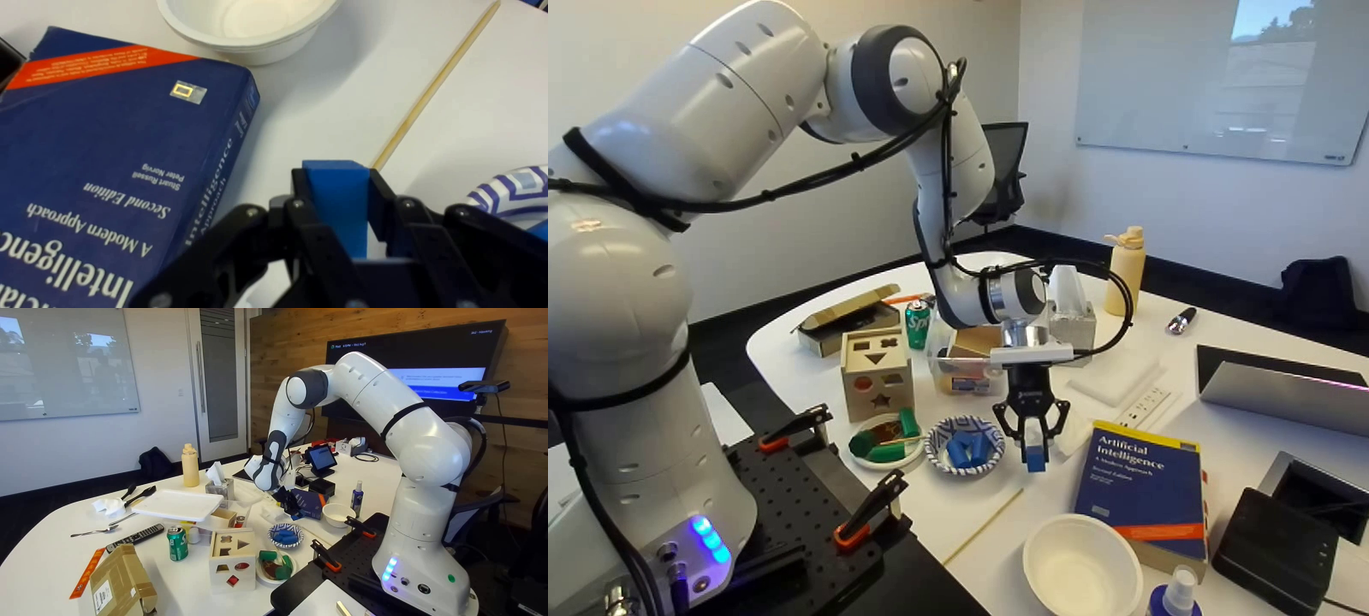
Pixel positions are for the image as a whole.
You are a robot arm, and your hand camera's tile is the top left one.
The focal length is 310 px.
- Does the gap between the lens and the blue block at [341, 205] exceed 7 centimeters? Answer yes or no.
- yes
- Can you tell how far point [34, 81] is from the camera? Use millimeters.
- about 245 millimeters
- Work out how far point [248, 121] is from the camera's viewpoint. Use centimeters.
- about 25.8 centimeters
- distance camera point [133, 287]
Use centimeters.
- about 17.9 centimeters
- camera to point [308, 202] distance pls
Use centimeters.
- about 12.8 centimeters
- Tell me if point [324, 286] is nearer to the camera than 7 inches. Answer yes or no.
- yes
